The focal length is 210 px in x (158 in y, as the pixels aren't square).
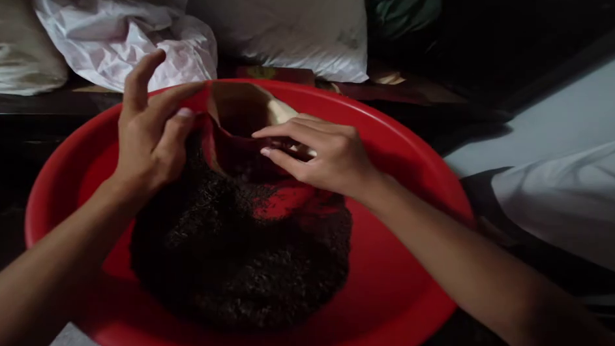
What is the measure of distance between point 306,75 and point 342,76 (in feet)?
0.50

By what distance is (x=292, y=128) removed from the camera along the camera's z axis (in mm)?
195

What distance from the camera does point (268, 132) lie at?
0.664 ft

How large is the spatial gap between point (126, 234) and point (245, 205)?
0.25 meters

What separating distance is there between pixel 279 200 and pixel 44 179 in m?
0.43

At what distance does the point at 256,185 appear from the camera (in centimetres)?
51.7

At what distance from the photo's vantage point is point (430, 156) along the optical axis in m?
0.44

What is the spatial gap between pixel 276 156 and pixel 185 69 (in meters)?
0.47

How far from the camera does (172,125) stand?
155 mm

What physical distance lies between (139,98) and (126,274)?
0.984ft

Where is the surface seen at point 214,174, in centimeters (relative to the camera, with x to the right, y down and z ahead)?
(-22.2, 0.6, 46.4)

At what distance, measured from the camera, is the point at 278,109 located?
26.7 cm

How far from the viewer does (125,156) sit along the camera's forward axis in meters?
0.15

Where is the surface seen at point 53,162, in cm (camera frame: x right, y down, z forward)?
(-35.4, -2.1, 20.7)

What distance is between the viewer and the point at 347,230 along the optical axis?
0.51 m

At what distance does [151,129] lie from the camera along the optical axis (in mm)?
148

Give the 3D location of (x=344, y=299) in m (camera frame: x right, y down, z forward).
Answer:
(0.048, 0.230, 0.306)
